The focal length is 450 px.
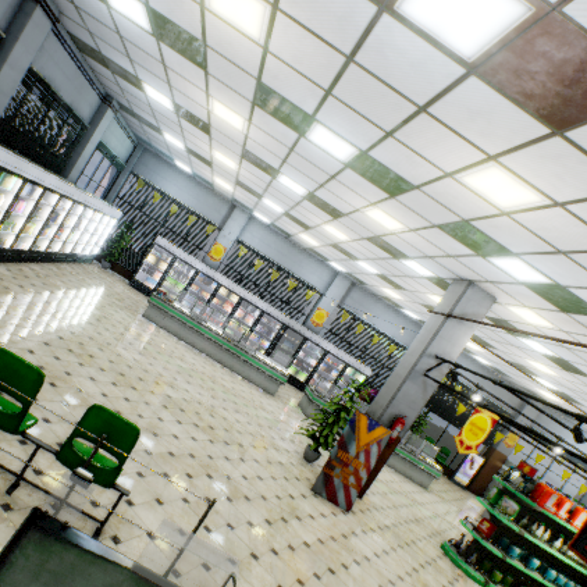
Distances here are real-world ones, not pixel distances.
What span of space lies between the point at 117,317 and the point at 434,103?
911cm

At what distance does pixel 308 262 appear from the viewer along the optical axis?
62.7ft

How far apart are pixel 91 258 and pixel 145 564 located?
1427 cm

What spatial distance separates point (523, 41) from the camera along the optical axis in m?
3.40

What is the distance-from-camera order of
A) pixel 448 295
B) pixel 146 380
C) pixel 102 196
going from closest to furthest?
pixel 146 380, pixel 448 295, pixel 102 196

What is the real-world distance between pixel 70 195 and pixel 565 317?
11.0 m

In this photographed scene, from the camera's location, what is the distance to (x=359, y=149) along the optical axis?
6.55 metres

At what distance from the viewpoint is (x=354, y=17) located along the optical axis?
4054mm

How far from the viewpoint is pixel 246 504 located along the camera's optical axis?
5.99 metres

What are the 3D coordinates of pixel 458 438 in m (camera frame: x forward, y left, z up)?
(7.52, -2.58, -2.35)

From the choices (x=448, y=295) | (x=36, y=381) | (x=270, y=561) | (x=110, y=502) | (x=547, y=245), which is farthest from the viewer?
(x=448, y=295)

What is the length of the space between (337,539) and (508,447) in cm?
1686

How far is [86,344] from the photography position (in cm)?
785

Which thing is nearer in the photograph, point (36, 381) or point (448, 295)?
point (36, 381)

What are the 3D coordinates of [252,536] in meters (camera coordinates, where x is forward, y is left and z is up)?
(5.30, 0.52, -2.96)

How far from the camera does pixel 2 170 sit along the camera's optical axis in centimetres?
735

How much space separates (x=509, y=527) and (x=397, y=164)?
762 cm

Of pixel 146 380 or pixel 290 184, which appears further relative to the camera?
pixel 290 184

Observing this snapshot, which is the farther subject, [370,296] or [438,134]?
[370,296]

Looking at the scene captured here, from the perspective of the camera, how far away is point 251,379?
1377cm

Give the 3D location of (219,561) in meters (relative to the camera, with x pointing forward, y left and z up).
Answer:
(4.42, 0.78, -2.76)

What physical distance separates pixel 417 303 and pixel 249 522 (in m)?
11.2

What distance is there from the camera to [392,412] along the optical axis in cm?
947
